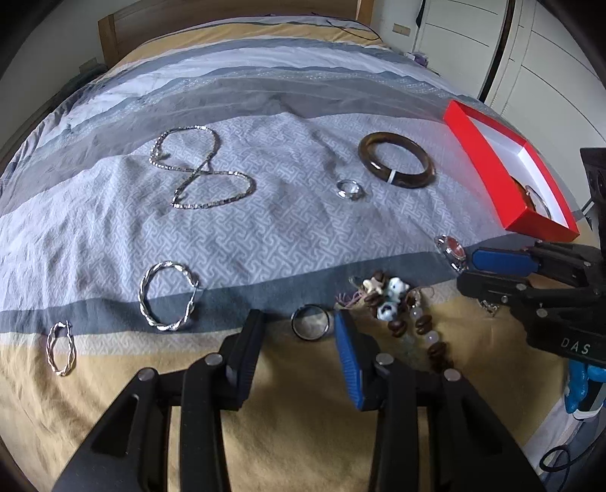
<question>How far would I have to move to get from the surface at (268, 369) to the surface at (144, 243) in a straight line in m? Leave out the unit.</question>
<answer>0.108</answer>
<question>What's the camera's distance to the surface at (411, 234) in m? Leave out the unit.</question>
<answer>0.147</answer>
<question>Identify whichever of the surface at (375, 72) and the surface at (224, 417) lies farther from the camera.</question>
<answer>surface at (375, 72)</answer>
<question>In this picture, how far from the camera is the surface at (113, 306) in m? Leave out the unit.</question>
<answer>0.104</answer>
<question>If you stretched a string from the surface at (224, 417) straight to the surface at (375, 72), how long would it be in m? Leave out the unit.</question>
<answer>0.593</answer>
